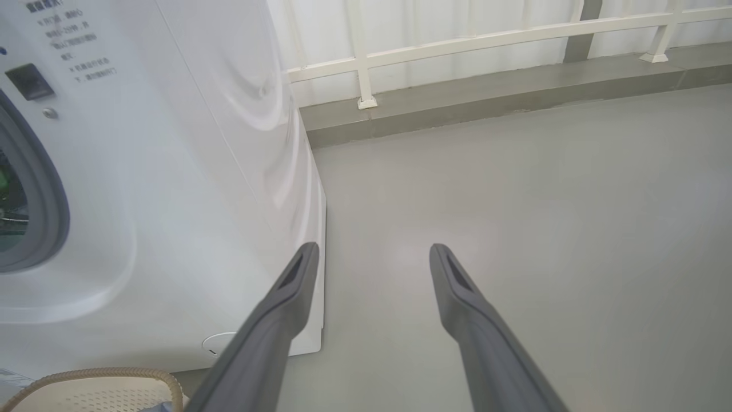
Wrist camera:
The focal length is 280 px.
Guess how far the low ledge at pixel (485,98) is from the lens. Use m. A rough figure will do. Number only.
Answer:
0.99
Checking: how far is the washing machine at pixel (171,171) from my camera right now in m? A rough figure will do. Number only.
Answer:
0.22
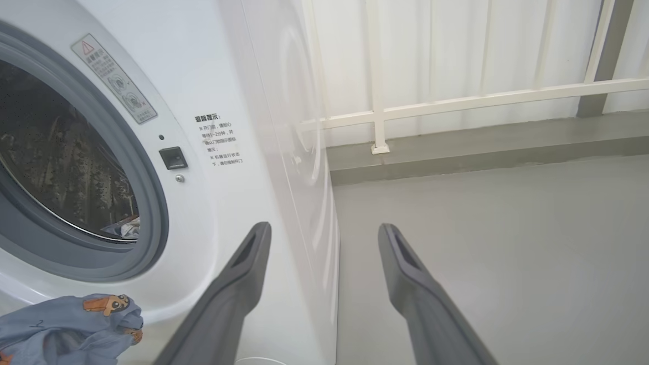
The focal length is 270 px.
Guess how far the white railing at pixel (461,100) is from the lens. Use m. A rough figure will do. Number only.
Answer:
1.11
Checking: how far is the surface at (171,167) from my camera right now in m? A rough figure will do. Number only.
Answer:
0.27
